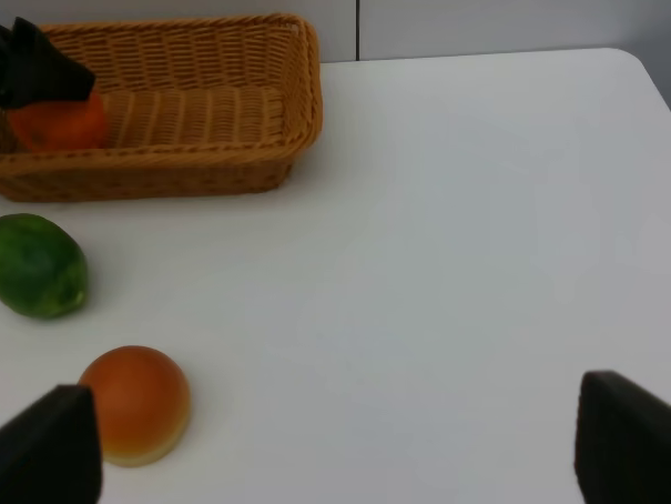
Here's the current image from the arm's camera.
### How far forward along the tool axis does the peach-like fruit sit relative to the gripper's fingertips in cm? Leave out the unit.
21.4

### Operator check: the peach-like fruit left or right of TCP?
left

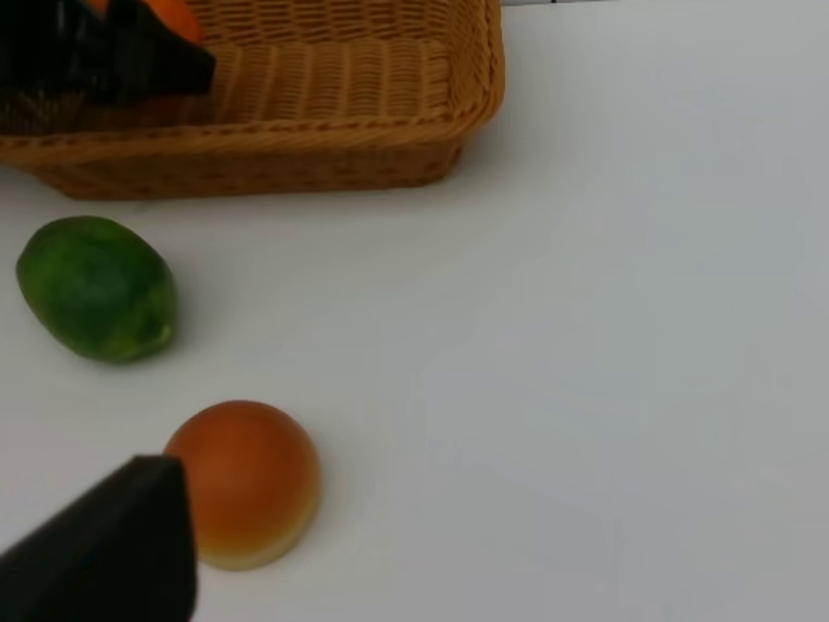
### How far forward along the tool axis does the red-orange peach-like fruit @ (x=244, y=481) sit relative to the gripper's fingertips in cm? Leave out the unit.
21.5

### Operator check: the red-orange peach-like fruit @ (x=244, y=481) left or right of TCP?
left

